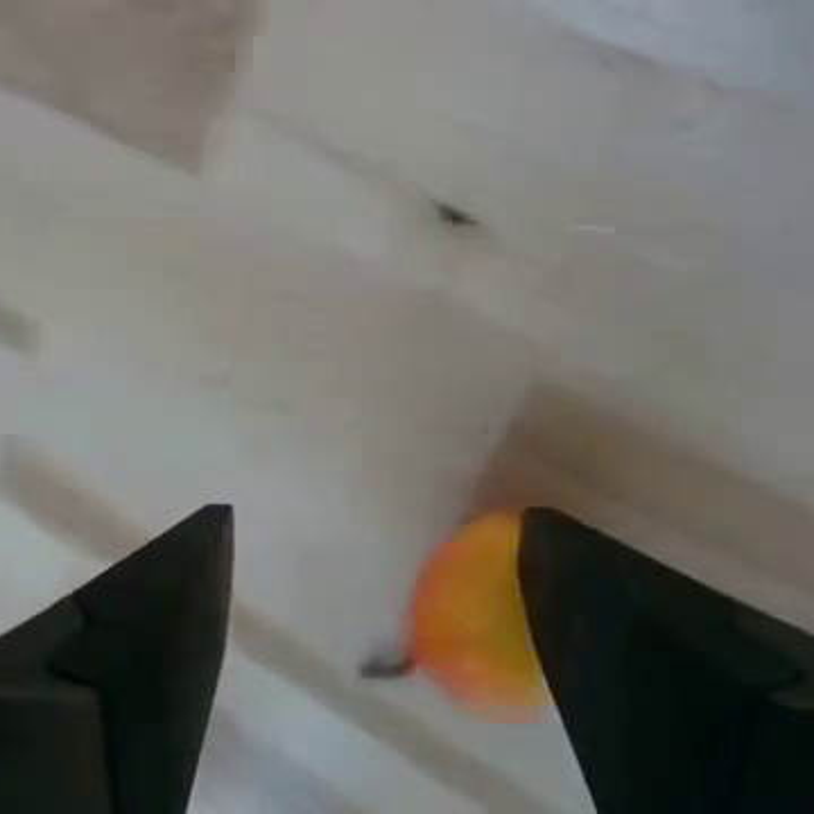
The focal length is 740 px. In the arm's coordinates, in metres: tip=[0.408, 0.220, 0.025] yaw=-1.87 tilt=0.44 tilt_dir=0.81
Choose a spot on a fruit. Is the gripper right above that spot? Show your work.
Fruit: at (473, 620)
Where the gripper would land: (431, 483)
Error right in the image ≈ 0.013 m
Error up in the image ≈ -0.014 m
Image right, in the arm's axes = (cos(yaw), sin(yaw)) = (cos(-1.87), sin(-1.87)) = (-0.295, -0.956)
Image up, in the arm's axes = (-sin(yaw), cos(yaw)) = (0.956, -0.295)
Move = error right × image right + error up × image up = 0.013 × (-0.295, -0.956) + (-0.014) × (0.956, -0.295) = (-0.017, -0.008) m
New position = tip + move = (0.408, 0.220) + (-0.017, -0.008) = (0.391, 0.212) m
Length of the move = √((-0.017)² + (-0.008)²) = 0.019 m
Lined up (within 0.02 m)? 0.019 < 0.02, so yes
